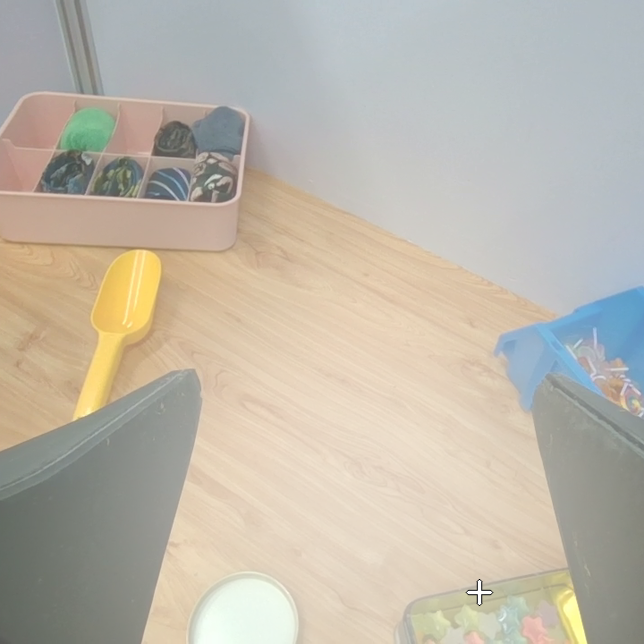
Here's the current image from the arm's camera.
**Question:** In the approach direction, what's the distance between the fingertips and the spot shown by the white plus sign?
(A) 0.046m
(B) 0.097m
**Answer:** A

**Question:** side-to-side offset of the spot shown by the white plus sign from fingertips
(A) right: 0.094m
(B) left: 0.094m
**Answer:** A

